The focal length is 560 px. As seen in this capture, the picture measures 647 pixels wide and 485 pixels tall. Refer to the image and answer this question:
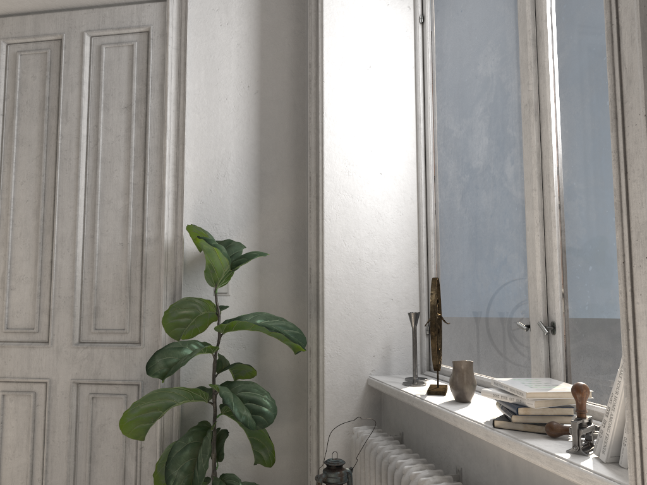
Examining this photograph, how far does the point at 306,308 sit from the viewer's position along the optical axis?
2.85 meters

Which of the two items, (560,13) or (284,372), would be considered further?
(284,372)

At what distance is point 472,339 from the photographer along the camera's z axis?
222 centimetres

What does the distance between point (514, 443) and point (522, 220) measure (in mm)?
799

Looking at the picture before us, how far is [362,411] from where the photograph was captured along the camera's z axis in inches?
98.4

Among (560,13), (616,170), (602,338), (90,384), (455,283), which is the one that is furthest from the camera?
(90,384)

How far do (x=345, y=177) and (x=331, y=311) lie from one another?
24.3 inches

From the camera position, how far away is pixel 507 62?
2.00m

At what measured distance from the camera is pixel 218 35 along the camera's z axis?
9.45 feet

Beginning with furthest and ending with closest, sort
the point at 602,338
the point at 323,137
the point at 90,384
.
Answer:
the point at 90,384, the point at 323,137, the point at 602,338

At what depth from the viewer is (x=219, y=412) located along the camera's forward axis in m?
2.71

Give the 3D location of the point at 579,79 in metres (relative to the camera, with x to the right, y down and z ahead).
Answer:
(0.74, -0.49, 1.63)

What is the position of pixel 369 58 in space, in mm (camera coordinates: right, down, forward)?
(218, -899, 2664)

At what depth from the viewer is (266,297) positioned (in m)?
2.81

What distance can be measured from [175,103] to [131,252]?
776 millimetres

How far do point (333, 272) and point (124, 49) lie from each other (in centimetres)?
160

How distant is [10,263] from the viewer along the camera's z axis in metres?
2.88

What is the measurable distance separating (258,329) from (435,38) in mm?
1565

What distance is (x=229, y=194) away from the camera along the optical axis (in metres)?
2.82

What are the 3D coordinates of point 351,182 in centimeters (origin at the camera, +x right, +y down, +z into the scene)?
(13, -30, 258)

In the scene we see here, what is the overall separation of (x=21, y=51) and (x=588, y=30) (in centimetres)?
277

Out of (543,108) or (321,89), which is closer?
(543,108)

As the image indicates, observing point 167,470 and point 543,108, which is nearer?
point 543,108
